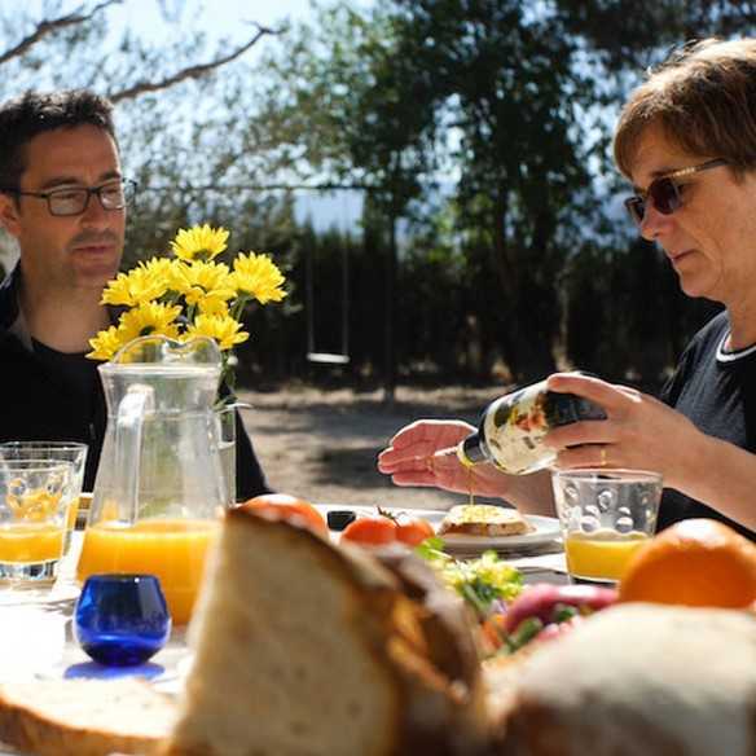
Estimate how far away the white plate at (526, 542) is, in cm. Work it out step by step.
Edge pixels: (441, 537), (561, 532)
Physical size ~ 24.6 cm
Size in the image = sqrt((561 - 441)**2 + (537 - 532)**2) = 120 px
Focal length ~ 1230 px
Depth = focal length * physical size / size in the image = 1230 * 24.6 / 120 = 252.2 cm
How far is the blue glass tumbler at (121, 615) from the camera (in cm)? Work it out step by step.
Edge pixels: (73, 621), (170, 621)
Physical size ~ 12.8 cm
Size in the image = 170 - 73 = 97 px
Depth = focal length * physical size / size in the image = 1230 * 12.8 / 97 = 162.3 cm
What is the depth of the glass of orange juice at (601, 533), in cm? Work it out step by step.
Edge pixels: (607, 469), (607, 584)
Physical size ~ 19.3 cm
Size in the image = 584 - 469 = 115 px
Depth = focal length * physical size / size in the image = 1230 * 19.3 / 115 = 206.4 cm
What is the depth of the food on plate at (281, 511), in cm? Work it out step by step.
Edge pixels: (244, 503), (327, 530)
Physical size ~ 15.4 cm
Size in the image = sqrt((327 - 244)**2 + (530 - 503)**2) = 87 px
Depth = focal length * physical size / size in the image = 1230 * 15.4 / 87 = 217.7 cm
